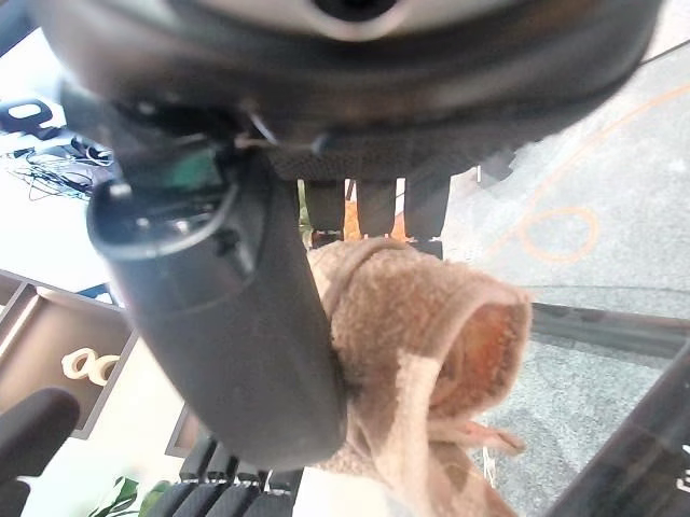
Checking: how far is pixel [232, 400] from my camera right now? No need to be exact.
68 mm

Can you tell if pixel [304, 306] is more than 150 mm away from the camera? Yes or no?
no

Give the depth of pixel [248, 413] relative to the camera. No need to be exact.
71 mm

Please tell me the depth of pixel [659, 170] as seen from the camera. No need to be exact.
524 mm

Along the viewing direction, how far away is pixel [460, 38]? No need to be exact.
43 mm

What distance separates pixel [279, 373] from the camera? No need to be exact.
68 mm

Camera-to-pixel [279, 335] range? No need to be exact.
65 mm

